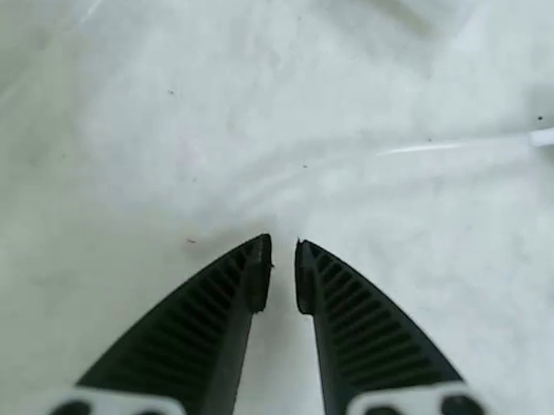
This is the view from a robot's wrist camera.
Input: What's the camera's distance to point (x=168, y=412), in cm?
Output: 7.5 cm
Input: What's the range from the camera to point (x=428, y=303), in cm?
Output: 14.1 cm
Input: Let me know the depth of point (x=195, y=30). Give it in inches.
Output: 6.1 in
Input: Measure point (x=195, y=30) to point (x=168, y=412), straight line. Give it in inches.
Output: 4.7 in
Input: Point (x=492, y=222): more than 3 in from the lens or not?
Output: yes
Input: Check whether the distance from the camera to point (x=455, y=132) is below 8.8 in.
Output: yes
